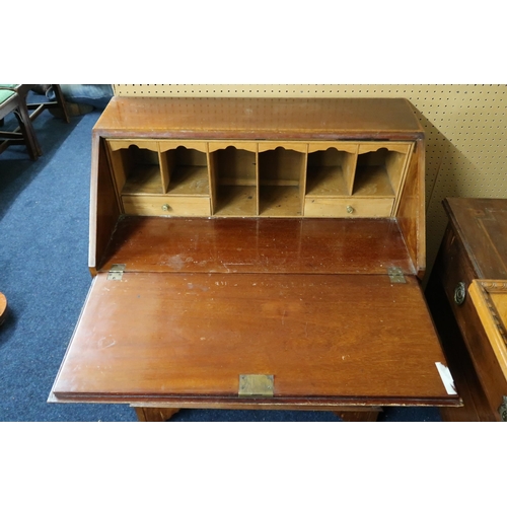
What distance separates the open desk lid from the camera, in m?
1.62
What depth does the camera see the mahogany writing bureau at, in m?
1.82
Please tell me the depth of pixel 491,127 as seen from the camera. In m, please.
2.00
In this picture, how far from the camera is the bureau interior, in m?
2.04
What's the range from the camera to pixel 294,124, in m?
1.81
depth of pixel 476,394
In m, please.
1.82
What's the distance from my viewpoint to pixel 444,136, in m?
2.02
